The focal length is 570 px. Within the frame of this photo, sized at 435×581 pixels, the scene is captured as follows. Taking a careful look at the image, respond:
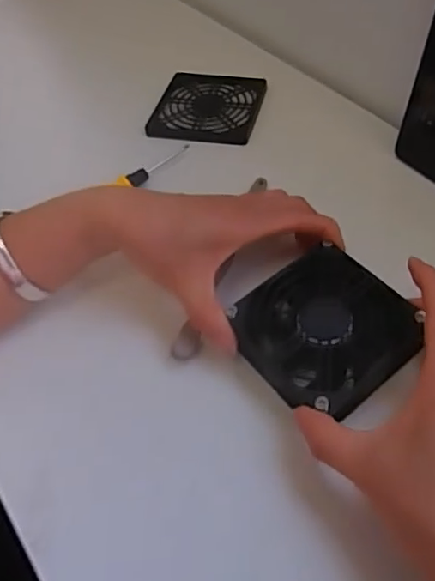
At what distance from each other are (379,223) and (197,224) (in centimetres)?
17.6

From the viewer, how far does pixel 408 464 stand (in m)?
0.27

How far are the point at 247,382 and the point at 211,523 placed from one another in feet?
0.27

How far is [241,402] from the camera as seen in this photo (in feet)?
1.19

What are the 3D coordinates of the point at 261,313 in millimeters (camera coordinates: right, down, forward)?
(28, 14, 365)

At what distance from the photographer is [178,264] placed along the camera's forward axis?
0.37 metres

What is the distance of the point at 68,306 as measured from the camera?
1.361ft

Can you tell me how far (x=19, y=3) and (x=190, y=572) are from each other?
0.70 metres

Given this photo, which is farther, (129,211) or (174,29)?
(174,29)

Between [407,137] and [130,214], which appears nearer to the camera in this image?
[130,214]

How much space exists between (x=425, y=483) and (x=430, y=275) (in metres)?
0.11

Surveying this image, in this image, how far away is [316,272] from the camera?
14.69 inches

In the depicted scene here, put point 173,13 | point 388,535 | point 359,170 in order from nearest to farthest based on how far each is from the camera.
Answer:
point 388,535
point 359,170
point 173,13

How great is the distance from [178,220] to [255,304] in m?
0.07

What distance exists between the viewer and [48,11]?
72.6 centimetres

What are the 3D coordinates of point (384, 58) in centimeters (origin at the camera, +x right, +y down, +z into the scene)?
(23.8, -33.2, 76.0)

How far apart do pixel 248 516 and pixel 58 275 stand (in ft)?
0.62

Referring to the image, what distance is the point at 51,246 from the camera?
0.38 m

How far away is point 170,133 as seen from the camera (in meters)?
0.52

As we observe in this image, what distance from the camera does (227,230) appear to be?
14.40 inches

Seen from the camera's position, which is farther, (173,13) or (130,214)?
(173,13)

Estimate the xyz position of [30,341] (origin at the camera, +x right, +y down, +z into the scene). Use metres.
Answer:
(-0.121, 0.031, 0.405)

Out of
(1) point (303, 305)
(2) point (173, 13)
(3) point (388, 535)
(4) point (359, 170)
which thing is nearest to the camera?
(3) point (388, 535)
